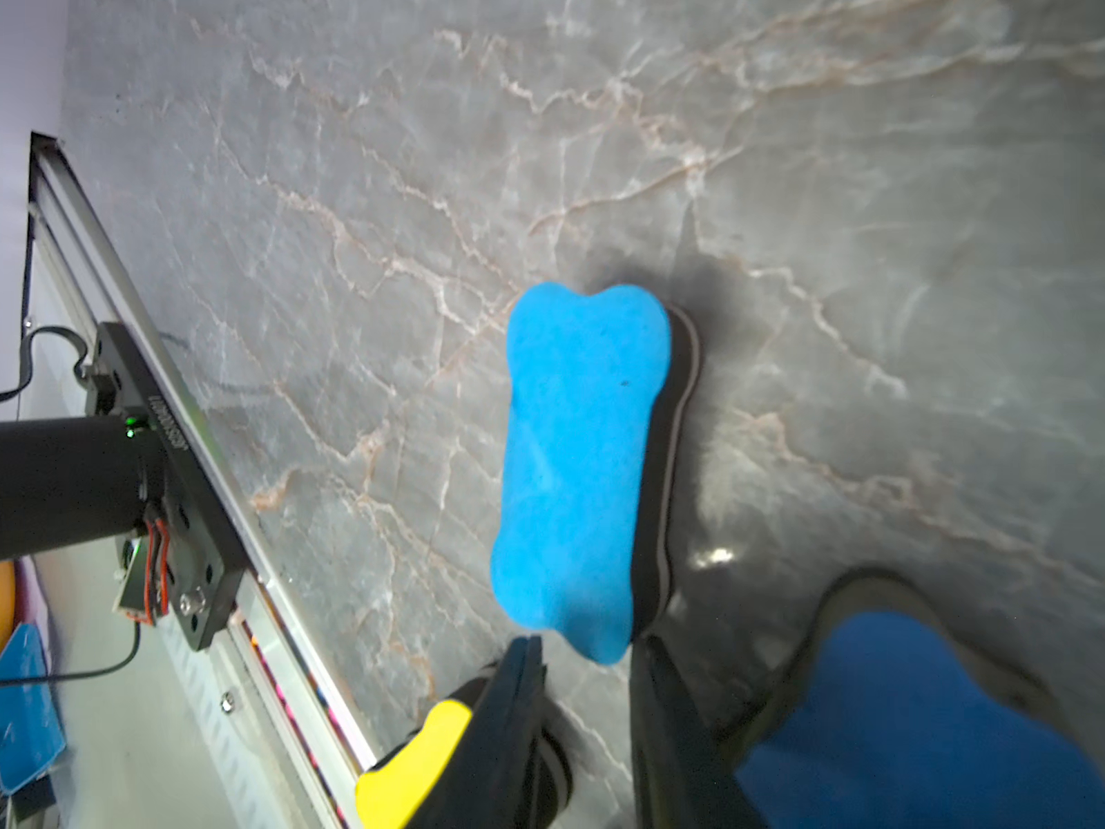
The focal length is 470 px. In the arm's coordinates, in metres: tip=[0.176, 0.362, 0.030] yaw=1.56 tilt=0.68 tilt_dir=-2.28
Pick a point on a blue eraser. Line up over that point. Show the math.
Blue eraser: pixel (602, 355)
Where the gripper would land: (583, 668)
Gap right in the image ~ 0.004 m
Gap up in the image ~ 0.060 m
Image right, in the arm's axes = (cos(yaw), sin(yaw)) = (cos(1.56), sin(1.56)) = (0.011, 1.000)
Image up, in the arm's axes = (-sin(yaw), cos(yaw)) = (-1.000, 0.011)
Move = gap right * image right + gap up * image up = 0.004 * (0.011, 1.000) + 0.060 * (-1.000, 0.011) = (-0.060, 0.005) m
New position = tip + move = (0.176, 0.362) + (-0.060, 0.005) = (0.116, 0.367) m
Distance to move = sqrt((-0.060)**2 + 0.005**2) = 0.060 m
Already lined up (within 0.02 m)? 0.060 >= 0.02, so no
